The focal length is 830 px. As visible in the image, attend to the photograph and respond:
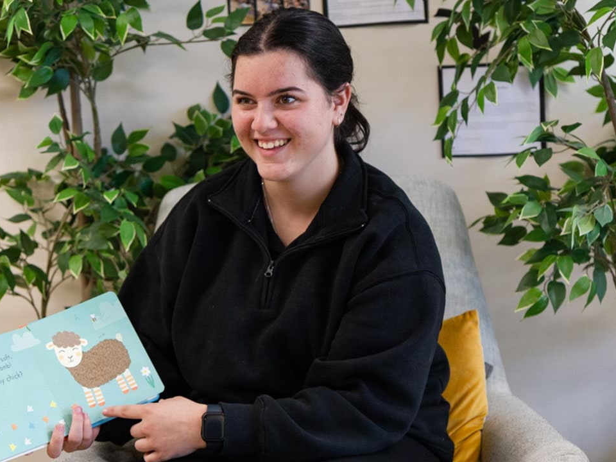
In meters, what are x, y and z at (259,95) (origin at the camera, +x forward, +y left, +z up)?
(1.42, 0.08, 0.23)

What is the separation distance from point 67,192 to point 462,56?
1015 mm

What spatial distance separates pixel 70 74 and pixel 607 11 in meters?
1.31

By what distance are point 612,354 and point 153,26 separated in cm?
157

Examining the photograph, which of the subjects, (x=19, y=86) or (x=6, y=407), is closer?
(x=6, y=407)

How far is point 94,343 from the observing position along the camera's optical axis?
1.45 meters

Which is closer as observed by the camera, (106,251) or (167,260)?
(167,260)

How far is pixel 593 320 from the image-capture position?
7.70ft

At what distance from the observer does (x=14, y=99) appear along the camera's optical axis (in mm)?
2231

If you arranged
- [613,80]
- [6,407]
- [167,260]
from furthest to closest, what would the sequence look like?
1. [613,80]
2. [167,260]
3. [6,407]

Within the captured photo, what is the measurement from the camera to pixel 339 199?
4.92 ft

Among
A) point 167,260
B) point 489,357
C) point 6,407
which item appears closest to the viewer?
point 6,407

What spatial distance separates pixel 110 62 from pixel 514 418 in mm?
1313

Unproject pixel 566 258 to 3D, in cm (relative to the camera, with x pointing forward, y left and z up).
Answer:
(179, -55, -6)

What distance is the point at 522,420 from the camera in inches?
62.2

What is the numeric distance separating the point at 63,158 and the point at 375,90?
33.4 inches

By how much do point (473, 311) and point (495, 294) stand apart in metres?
0.66

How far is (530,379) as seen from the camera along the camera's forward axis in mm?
2391

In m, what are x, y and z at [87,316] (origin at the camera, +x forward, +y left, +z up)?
(1.47, 0.39, -0.15)

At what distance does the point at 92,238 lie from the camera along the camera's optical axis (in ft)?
6.74

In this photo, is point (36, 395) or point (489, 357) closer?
point (36, 395)

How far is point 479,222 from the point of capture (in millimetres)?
2327

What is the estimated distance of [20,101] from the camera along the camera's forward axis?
224 cm
